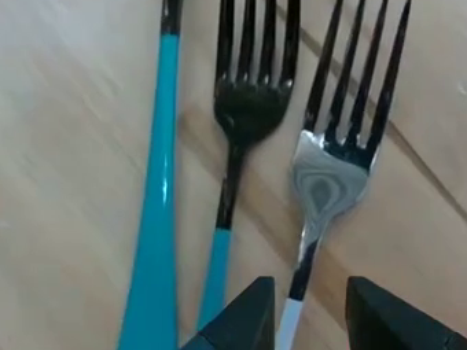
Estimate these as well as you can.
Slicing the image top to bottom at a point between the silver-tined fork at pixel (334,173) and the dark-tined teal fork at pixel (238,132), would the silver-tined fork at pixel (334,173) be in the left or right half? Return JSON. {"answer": "right"}
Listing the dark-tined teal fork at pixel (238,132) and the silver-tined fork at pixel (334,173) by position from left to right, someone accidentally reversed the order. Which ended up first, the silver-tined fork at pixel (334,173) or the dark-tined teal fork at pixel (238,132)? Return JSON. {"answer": "the silver-tined fork"}
